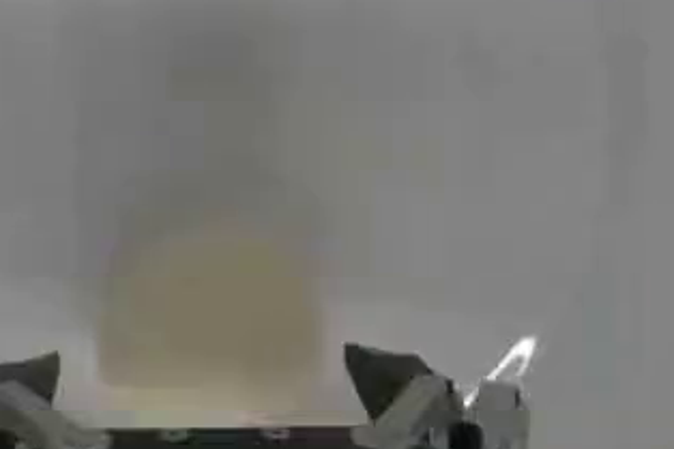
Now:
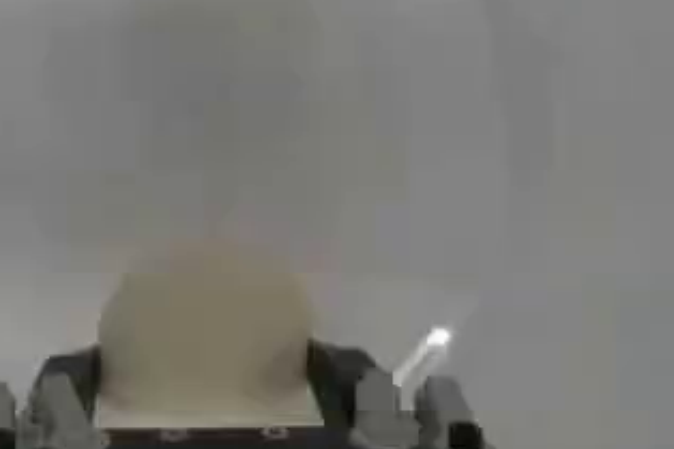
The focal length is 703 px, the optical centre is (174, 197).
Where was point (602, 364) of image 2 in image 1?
out of view
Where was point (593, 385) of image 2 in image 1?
out of view
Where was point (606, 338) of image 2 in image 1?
out of view
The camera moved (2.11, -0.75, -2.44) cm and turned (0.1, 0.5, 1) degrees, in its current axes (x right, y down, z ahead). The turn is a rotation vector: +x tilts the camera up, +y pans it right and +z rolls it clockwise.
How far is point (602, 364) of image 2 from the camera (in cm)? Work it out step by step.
In image 1: out of view, so can't triangulate
Depth ≈ 32.9 cm
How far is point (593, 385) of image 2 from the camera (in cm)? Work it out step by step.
In image 1: out of view, so can't triangulate
Depth ≈ 32.8 cm
